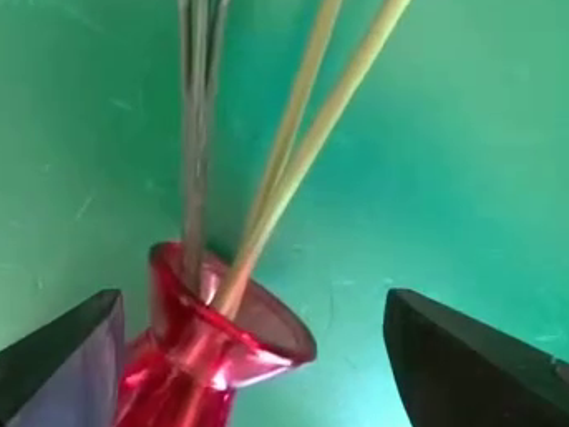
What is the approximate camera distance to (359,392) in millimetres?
168

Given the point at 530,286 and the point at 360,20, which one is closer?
the point at 360,20

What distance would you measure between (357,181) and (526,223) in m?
0.048

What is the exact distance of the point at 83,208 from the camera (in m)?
0.138

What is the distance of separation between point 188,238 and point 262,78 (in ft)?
0.141

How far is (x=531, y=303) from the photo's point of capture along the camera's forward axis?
0.533 ft

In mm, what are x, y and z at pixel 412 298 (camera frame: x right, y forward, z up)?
(23, 104, -16)

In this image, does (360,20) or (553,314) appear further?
(553,314)

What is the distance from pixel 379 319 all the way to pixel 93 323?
9.7 cm

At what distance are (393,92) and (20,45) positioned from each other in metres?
0.090

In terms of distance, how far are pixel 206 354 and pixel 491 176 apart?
0.282 ft

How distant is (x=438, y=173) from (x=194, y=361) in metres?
0.078

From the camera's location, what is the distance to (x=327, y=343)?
0.160 meters

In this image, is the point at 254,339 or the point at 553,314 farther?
the point at 553,314

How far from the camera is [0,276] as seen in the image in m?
0.143

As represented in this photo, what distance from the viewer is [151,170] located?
0.136 m

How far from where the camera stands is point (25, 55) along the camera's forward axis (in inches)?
4.82

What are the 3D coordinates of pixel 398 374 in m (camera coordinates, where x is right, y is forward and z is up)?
(0.022, 0.108, -0.031)

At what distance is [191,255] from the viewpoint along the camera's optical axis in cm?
13.4

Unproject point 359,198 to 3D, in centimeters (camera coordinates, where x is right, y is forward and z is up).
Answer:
(1.9, 14.5, 0.4)

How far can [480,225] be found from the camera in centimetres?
15.2
